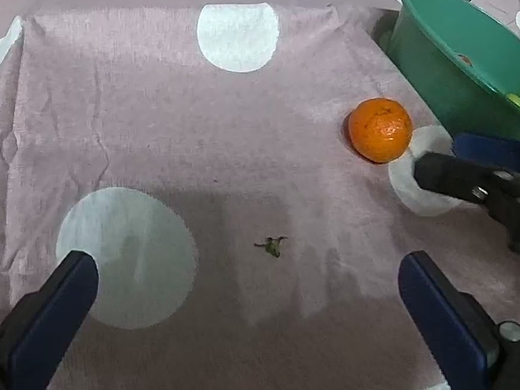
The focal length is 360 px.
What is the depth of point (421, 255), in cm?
10.1
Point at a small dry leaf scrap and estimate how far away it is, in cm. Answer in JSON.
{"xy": [272, 245], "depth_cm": 18.3}
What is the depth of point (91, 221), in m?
0.16
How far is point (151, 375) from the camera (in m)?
0.12
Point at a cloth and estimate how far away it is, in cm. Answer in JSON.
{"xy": [132, 96], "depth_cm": 22.4}
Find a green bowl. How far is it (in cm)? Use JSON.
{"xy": [446, 60], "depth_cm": 22.1}
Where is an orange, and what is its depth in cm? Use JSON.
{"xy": [380, 128], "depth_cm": 21.9}
